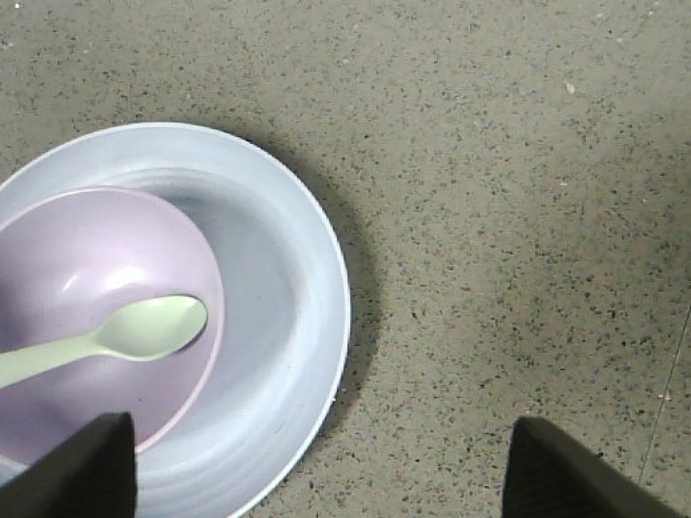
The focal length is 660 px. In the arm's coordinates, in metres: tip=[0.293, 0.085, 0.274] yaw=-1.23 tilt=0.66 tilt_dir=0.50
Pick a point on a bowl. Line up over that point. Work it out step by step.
Bowl: at (253, 420)
Spot straight below the gripper: (374, 476)
Gap right in the picture ≈ -0.060 m
Gap up in the picture ≈ 0.026 m
Picture right, in the arm's axes = (cos(yaw), sin(yaw)) = (cos(-1.23), sin(-1.23)) = (0.334, -0.942)
Picture up, in the arm's axes = (-sin(yaw), cos(yaw)) = (0.942, 0.334)
Move = gap right × picture right + gap up × picture up = -0.060 × (0.334, -0.942) + 0.026 × (0.942, 0.334) = (0.004, 0.065) m
New position = tip + move = (0.293, 0.085) + (0.004, 0.065) = (0.297, 0.150) m
Distance to move = √(0.004² + 0.065²) = 0.065 m
Lined up to begin with (within 0.02 m)? 0.065 ≥ 0.02, so no
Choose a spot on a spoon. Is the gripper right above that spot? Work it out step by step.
Spoon: at (149, 329)
Spot straight below the gripper: (374, 476)
Gap right in the picture ≈ -0.111 m
Gap up in the picture ≈ 0.070 m
Picture right, in the arm's axes = (cos(yaw), sin(yaw)) = (cos(-1.23), sin(-1.23)) = (0.334, -0.942)
Picture up, in the arm's axes = (-sin(yaw), cos(yaw)) = (0.942, 0.334)
Move = gap right × picture right + gap up × picture up = -0.111 × (0.334, -0.942) + 0.070 × (0.942, 0.334) = (0.029, 0.128) m
New position = tip + move = (0.293, 0.085) + (0.029, 0.128) = (0.322, 0.213) m
Distance to move = √(0.029² + 0.128²) = 0.131 m
Lined up (within 0.02 m)? 0.131 ≥ 0.02, so no
